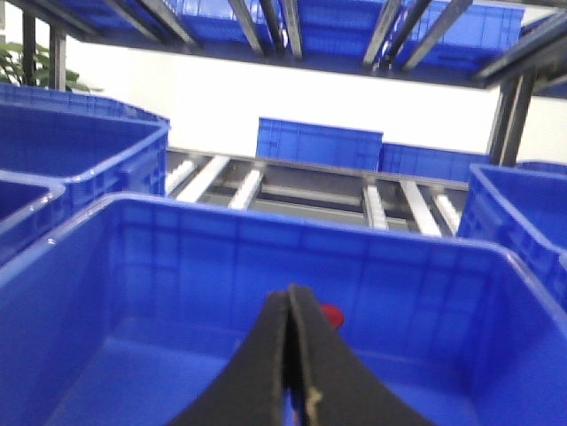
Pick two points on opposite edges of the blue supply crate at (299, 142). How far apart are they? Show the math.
Real span ≈ 43.5 cm
Opposite edges: (258, 137), (379, 152)
Span in the image = √((379 − 258)² + (152 − 137)²) = 122 px
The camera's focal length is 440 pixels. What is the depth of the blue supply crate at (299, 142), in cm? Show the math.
Distance from the camera = focal length × real span / span in the image = 440 × 43.5 / 122 = 156.9 cm
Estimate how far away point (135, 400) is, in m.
0.420
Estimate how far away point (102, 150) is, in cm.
80.5
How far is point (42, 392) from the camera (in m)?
0.379
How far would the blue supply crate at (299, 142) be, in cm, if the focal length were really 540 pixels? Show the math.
Distance from the camera = focal length × real span / span in the image = 540 × 43.5 / 122 = 192.5 cm
